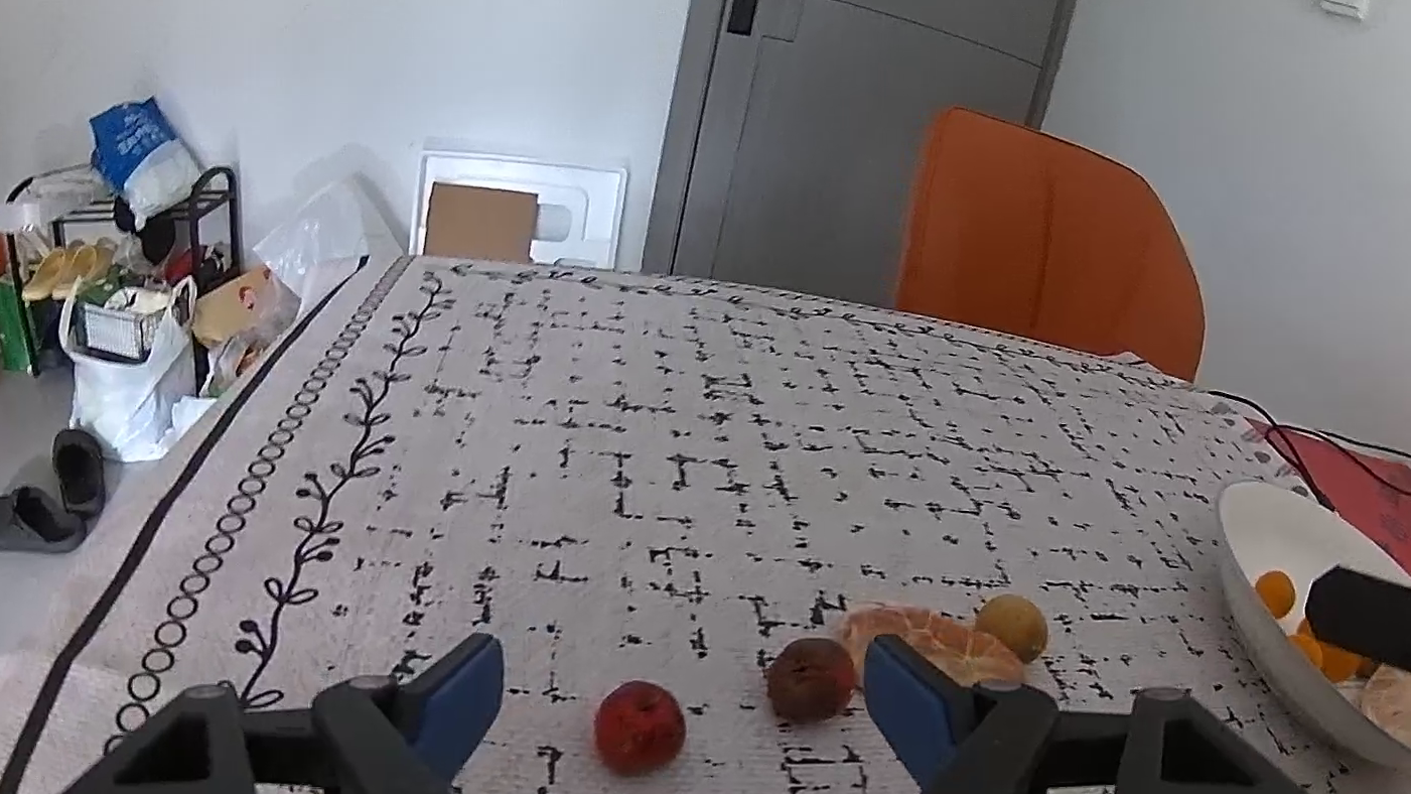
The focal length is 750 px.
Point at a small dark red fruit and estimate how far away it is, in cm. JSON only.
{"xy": [636, 721], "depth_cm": 18.3}
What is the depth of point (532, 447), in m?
0.299
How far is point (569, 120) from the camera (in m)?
1.499
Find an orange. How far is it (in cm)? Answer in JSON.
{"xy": [1279, 585], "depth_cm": 27.7}
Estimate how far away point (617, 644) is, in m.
0.221
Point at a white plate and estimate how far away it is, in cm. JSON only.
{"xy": [1274, 526], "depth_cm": 32.5}
